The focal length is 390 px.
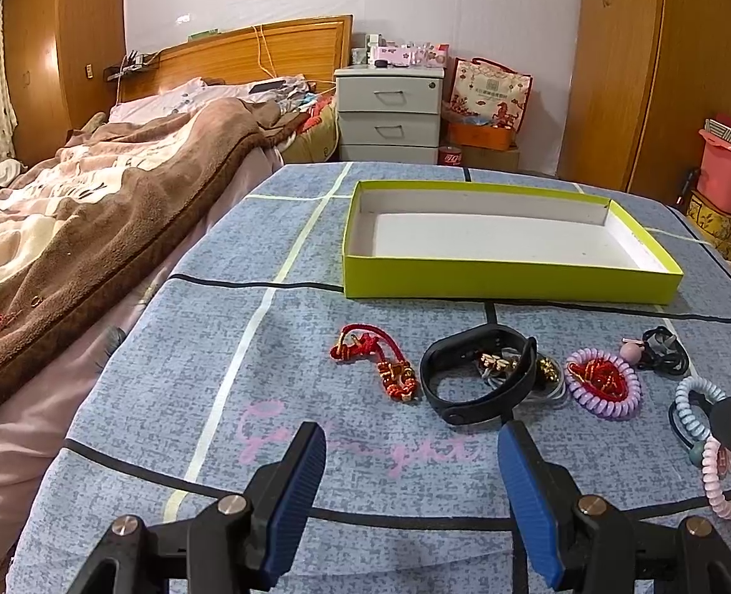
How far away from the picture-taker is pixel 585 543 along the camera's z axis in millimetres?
58

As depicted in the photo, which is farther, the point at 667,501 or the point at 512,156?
the point at 512,156

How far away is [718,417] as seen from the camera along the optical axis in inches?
3.82

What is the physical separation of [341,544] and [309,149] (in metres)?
1.255

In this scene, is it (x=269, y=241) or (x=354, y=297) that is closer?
(x=354, y=297)

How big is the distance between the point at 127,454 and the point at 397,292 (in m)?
0.201

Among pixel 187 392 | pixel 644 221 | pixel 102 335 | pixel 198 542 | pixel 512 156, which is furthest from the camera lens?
pixel 512 156

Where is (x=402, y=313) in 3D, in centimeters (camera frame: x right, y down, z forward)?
(2.5, 1.1, 25.6)

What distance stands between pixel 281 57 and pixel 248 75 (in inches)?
7.71

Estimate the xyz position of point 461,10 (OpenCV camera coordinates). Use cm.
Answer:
(38.8, -135.1, 138.1)

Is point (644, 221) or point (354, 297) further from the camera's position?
point (644, 221)

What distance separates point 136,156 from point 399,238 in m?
1.012

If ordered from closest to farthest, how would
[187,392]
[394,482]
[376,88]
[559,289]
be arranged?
[394,482]
[187,392]
[559,289]
[376,88]

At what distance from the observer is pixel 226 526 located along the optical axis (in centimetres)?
6.7

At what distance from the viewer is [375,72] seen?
123.8 cm

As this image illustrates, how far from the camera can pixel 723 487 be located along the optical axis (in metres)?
0.124

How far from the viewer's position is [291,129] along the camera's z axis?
115.9 cm

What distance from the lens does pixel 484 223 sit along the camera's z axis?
36.0 cm

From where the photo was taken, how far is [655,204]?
1.414 ft

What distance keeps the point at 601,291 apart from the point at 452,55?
172.2 centimetres

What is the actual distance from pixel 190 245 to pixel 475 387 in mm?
570

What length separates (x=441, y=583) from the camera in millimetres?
118

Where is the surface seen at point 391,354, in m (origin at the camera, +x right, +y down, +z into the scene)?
(0.015, 0.034, 0.227)
